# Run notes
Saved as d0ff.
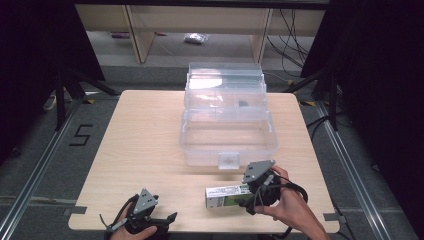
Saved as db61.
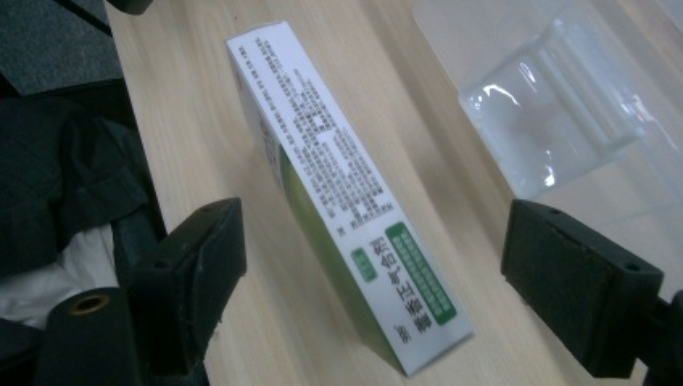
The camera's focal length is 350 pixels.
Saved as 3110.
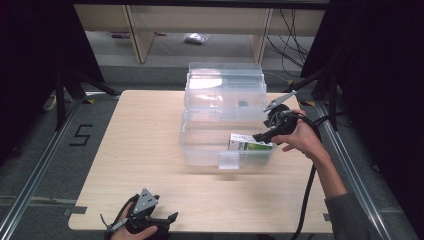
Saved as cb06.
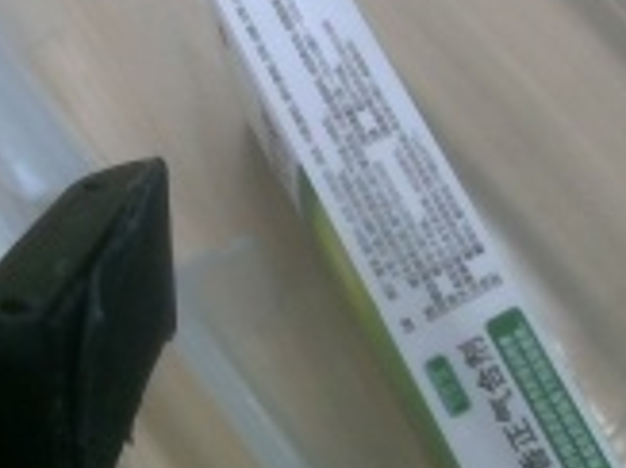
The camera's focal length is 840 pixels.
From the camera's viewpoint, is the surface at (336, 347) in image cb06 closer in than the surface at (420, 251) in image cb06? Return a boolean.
False
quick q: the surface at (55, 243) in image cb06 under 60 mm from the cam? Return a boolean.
False
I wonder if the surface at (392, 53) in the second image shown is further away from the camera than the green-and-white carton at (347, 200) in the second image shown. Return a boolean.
True
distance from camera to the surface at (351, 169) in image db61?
127 mm
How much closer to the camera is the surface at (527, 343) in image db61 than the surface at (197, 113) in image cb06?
69 mm
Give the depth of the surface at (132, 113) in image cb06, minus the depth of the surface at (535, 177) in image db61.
107 mm
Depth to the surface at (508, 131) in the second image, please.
177 mm
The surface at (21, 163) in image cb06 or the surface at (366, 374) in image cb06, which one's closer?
The surface at (21, 163) in image cb06
